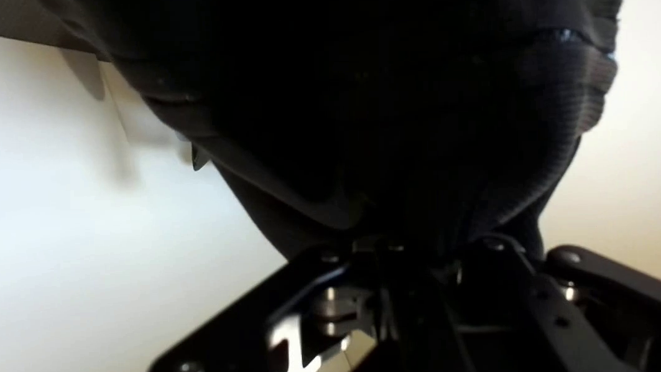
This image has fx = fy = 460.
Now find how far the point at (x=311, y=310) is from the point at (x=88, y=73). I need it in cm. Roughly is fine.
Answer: 267 centimetres
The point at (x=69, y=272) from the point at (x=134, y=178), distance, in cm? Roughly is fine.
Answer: 57 centimetres
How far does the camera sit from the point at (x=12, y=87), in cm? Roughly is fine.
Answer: 203 centimetres
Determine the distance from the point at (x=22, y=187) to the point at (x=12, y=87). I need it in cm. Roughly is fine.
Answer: 49 centimetres
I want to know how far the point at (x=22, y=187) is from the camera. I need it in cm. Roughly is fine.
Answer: 187 centimetres
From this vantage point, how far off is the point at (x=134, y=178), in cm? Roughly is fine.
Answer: 228 centimetres
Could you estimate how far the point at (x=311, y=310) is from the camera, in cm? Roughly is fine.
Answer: 11 centimetres
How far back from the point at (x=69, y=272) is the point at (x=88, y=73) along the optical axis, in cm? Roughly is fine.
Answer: 53 centimetres
